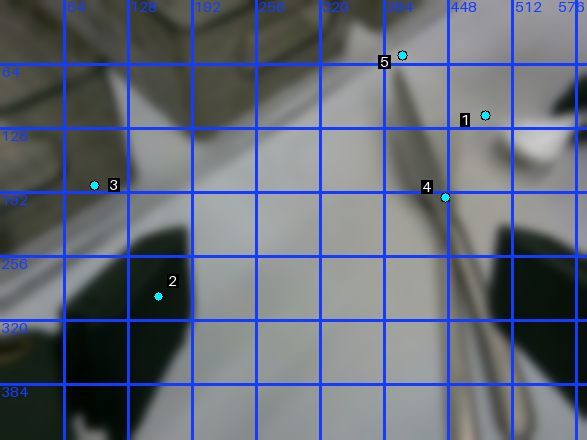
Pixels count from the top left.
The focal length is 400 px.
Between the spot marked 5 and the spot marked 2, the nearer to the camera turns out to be the spot marked 2.
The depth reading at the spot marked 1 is 296 mm.
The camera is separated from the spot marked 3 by 209 mm.
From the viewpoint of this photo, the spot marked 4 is 233 mm away.
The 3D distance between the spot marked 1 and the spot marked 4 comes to 107 mm.
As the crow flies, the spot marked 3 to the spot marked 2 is 153 mm.
